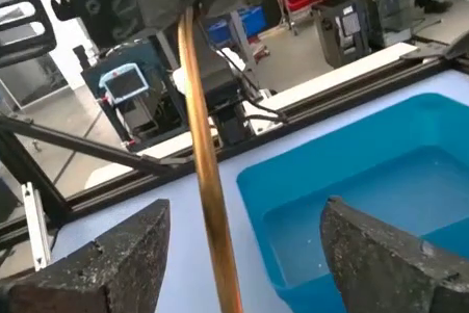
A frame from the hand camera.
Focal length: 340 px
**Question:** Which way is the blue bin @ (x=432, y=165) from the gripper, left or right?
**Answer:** Right.

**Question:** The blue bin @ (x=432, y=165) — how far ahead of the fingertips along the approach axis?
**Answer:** 25.5 centimeters.

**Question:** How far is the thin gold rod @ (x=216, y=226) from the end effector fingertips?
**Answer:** 1.6 centimeters.

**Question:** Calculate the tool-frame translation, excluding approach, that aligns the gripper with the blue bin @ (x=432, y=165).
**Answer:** Right: 24.1 centimeters, then down: 9.0 centimeters.

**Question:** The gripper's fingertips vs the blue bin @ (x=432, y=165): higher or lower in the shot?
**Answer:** Lower.

